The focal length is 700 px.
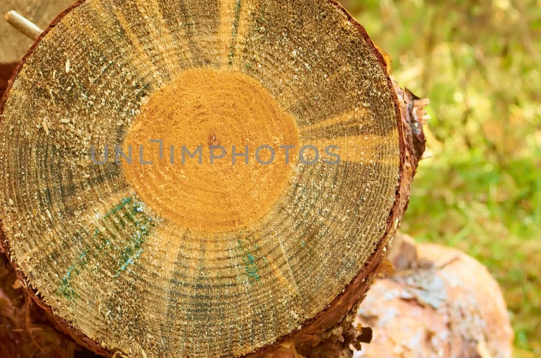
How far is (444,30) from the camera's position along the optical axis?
6540mm

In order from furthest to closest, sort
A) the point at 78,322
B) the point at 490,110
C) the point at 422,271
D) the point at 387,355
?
the point at 490,110, the point at 422,271, the point at 387,355, the point at 78,322

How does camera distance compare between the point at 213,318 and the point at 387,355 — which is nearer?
the point at 213,318

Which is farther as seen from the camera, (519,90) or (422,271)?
(519,90)

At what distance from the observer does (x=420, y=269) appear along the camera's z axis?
232 centimetres

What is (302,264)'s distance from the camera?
1.23 meters

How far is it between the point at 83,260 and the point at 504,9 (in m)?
5.31

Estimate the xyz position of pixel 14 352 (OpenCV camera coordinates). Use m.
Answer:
(-0.53, 0.36, 1.45)

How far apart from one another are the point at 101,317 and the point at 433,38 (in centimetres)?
400

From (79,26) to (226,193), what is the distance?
0.39 m

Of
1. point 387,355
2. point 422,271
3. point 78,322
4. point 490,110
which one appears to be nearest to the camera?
point 78,322

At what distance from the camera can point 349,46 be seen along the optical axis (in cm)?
123

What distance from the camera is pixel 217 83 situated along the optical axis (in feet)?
4.03

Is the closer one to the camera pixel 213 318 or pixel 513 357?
pixel 213 318

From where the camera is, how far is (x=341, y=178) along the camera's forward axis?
4.03 ft

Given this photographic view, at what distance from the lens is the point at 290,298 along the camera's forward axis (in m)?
1.22

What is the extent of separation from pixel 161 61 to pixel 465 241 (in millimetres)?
2627

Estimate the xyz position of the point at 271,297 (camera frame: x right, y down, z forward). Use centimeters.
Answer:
(0, 20, 122)

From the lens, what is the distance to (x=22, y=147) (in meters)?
1.19

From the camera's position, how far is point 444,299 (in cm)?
221

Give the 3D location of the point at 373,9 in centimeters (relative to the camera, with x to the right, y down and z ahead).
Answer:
(136, -225, 939)

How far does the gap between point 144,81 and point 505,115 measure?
13.2 ft

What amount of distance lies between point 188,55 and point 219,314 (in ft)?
1.49
